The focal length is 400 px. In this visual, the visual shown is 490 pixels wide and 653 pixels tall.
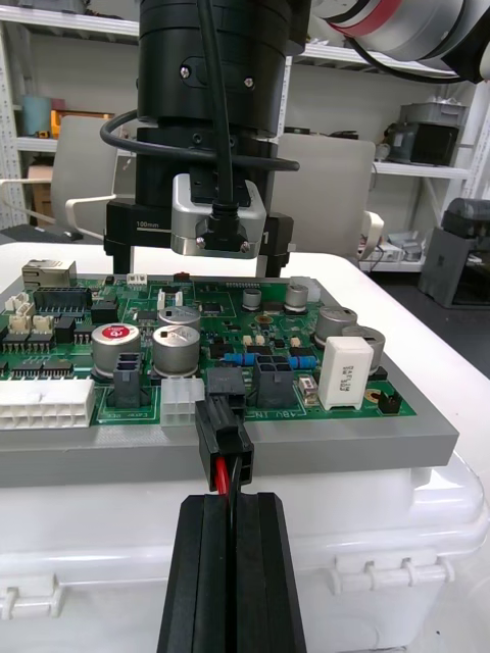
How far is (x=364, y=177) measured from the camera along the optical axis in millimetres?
1741

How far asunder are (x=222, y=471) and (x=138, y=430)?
0.032 meters

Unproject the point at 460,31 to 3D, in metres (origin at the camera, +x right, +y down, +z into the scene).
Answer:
(0.178, -0.240, 0.322)

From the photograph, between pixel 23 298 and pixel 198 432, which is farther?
pixel 23 298

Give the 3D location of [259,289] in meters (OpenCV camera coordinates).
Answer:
(0.011, -0.022, 0.251)

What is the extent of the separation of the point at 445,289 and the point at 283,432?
2781 millimetres

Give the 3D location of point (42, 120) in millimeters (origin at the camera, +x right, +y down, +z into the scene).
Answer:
(-1121, -1151, 2231)

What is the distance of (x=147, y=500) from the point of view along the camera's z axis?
5.28 inches

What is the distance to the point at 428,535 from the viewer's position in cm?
15.3

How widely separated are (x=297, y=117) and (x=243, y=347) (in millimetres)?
2896

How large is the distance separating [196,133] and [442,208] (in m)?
3.037

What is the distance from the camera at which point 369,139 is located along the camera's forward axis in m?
2.810

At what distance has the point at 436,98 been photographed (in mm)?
2538

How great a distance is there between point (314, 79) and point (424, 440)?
2.991 m

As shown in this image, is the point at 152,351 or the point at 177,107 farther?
the point at 177,107

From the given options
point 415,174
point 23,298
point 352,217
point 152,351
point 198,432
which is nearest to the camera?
point 198,432

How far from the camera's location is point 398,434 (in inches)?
5.13

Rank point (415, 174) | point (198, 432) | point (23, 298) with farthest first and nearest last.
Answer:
point (415, 174)
point (23, 298)
point (198, 432)

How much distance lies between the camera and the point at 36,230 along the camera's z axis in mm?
1762

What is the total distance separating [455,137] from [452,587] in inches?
115.93

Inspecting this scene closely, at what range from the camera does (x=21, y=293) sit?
0.681 ft

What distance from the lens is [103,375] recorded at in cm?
14.9

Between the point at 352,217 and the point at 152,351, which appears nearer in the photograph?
the point at 152,351
